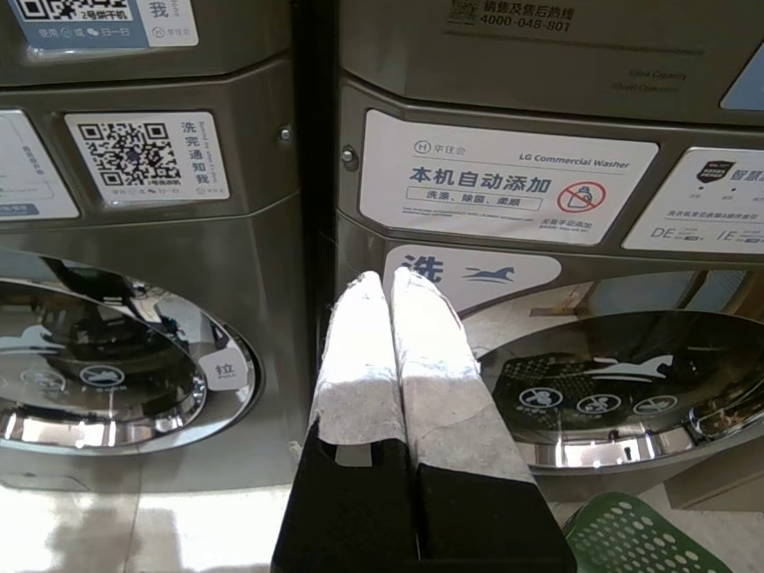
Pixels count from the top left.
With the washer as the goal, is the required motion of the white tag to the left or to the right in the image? Right
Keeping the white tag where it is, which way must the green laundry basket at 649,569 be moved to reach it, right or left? Left
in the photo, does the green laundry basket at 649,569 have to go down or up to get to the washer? Up
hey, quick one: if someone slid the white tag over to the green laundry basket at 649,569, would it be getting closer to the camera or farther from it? Farther
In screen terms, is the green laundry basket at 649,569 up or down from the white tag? Down
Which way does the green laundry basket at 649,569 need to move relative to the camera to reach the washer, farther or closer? Closer
